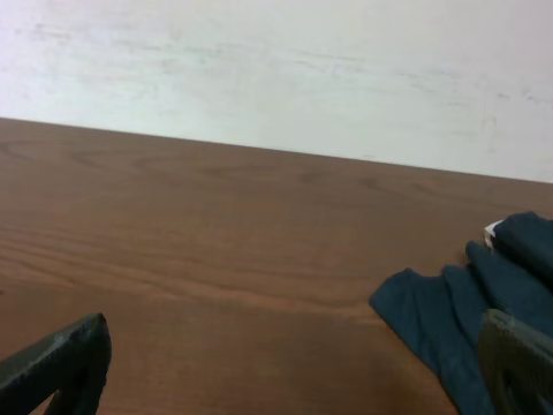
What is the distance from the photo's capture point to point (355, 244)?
16.17 inches

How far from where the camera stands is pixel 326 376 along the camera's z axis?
27.3 centimetres

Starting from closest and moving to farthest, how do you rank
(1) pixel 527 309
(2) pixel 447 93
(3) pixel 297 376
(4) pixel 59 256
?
(3) pixel 297 376 → (1) pixel 527 309 → (4) pixel 59 256 → (2) pixel 447 93

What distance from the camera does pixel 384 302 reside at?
322mm

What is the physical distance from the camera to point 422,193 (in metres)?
0.53

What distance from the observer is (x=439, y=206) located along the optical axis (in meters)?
0.50

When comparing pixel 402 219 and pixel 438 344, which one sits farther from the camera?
pixel 402 219

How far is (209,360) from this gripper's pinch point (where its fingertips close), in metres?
0.21

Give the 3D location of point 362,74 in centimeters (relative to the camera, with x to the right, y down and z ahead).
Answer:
(12.5, -19.3, 53.7)

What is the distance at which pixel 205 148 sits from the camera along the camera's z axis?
0.60 metres

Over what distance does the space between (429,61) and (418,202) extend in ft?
0.66

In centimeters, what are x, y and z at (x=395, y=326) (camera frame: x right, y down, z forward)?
(9.9, 9.8, 30.5)

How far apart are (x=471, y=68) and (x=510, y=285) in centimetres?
33.3

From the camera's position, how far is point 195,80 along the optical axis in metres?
0.57

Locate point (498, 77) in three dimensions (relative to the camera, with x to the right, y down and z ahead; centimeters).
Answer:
(31.8, -18.6, 51.9)

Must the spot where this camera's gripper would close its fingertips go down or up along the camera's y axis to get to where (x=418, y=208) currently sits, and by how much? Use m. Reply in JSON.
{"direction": "up", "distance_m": 0.034}

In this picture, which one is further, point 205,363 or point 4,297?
point 4,297

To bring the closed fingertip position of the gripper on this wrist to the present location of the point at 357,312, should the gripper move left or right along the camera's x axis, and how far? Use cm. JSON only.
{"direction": "right", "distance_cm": 6.8}

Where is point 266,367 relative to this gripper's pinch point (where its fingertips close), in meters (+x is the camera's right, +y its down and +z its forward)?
(-0.010, 0.084, 0.182)

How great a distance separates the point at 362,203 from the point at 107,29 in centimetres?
44.1

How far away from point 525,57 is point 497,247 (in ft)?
0.98

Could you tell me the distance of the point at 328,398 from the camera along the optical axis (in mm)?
258

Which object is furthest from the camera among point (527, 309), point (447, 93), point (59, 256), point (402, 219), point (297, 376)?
point (447, 93)

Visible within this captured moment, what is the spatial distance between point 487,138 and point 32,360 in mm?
633

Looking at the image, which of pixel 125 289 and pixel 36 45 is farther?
pixel 36 45

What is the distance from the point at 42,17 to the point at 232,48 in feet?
0.92

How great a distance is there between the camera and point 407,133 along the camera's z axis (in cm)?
57.3
